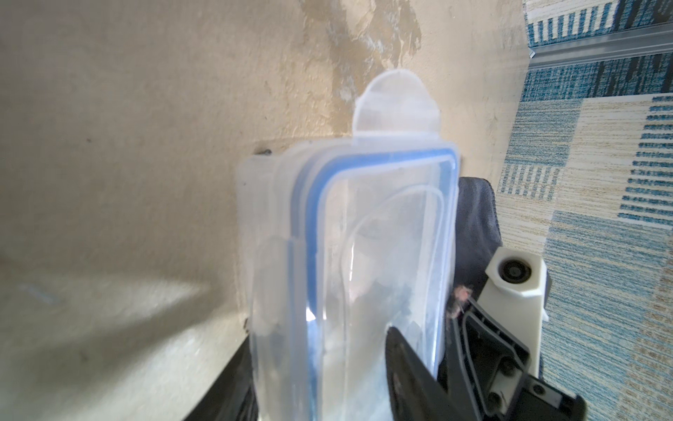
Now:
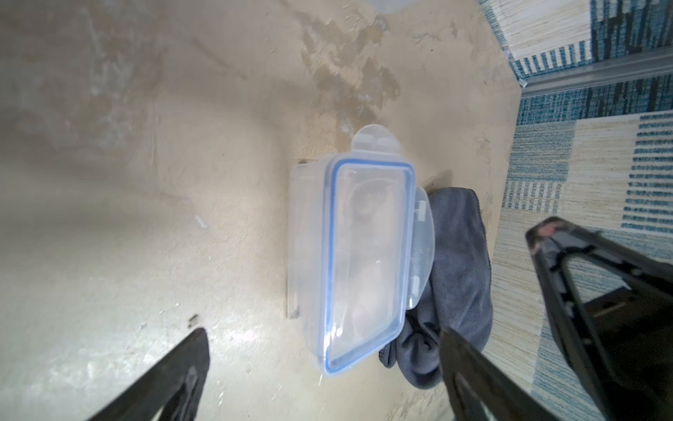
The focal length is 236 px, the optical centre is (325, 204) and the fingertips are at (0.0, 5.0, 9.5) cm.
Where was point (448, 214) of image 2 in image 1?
[463, 212]
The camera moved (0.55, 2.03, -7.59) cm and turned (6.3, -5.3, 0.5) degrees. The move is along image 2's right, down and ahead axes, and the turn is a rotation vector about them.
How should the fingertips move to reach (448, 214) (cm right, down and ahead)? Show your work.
Match in image 1: (463, 212)
Lens distortion: small
With the camera's turn undone = (463, 212) rotated by (-6.3, 5.3, -0.5) degrees = (496, 238)
Disparity in x = 496 - 448 = 48 px
Pixels from centre = 496 - 325 = 171 px
Depth = (focal length · move right - pixels from centre · move ahead) / disparity = (236 · 0.55 - 171 · (-7.59)) / 48 = (129.8 - (-1297.89)) / 48 = 1427.69 / 48 = 29.7 cm
Right of the camera = (x - centre x) · depth / focal length = (448 - 325) · 29.7 / 236 = 15.5 cm
Down from the camera = (y - centre y) · depth / focal length = (214 - 204) · 29.7 / 236 = 1.3 cm
From the fingertips = (right, down, depth) - fingertips = (15.5, 1.3, 29.7) - (0.0, 5.0, 9.5) = (15.5, -3.7, 20.2) cm
Would closing now pinch that exact spot? no
